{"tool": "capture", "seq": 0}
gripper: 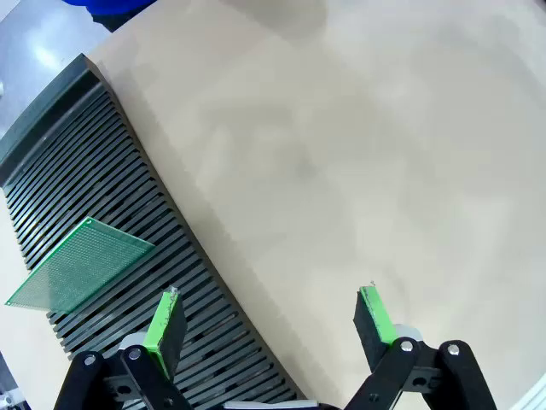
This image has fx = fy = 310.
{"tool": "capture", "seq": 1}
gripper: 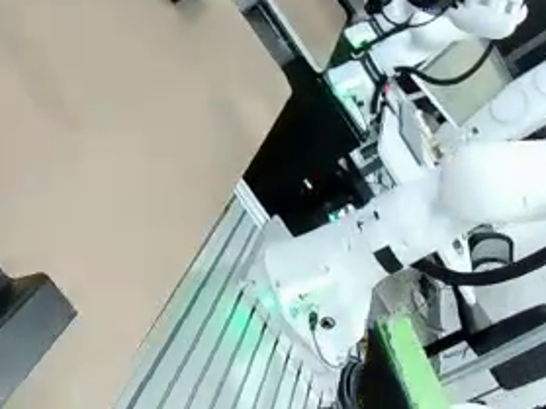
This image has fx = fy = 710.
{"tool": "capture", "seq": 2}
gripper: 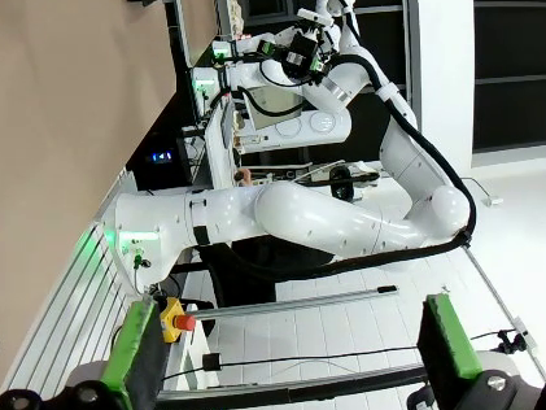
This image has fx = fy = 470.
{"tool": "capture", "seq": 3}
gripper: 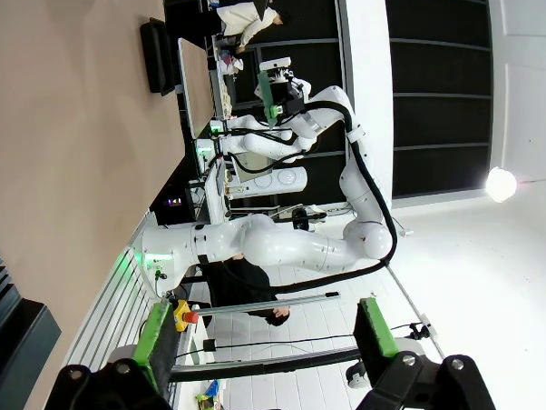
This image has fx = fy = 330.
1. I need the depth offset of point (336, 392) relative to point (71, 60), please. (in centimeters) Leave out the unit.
202.5
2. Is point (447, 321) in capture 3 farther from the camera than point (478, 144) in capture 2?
no
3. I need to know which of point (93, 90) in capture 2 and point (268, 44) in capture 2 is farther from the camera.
point (268, 44) in capture 2
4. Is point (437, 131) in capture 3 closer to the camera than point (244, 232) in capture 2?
no
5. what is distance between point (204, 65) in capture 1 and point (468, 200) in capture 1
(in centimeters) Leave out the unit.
38.7
